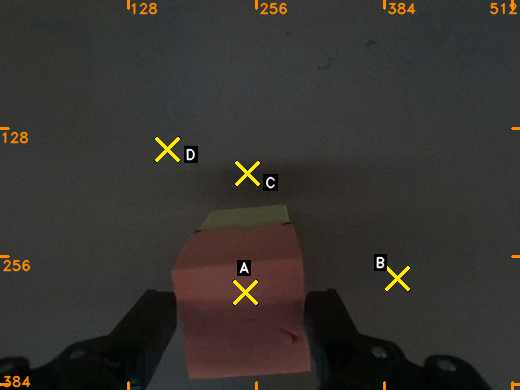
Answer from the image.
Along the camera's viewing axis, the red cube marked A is thirteen centimetres out.
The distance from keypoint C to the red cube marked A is fourteen centimetres.
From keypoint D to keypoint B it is twenty-two centimetres.
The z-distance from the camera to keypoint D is twenty-five centimetres.
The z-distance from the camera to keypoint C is twenty-five centimetres.
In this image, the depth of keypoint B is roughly twenty-seven centimetres.
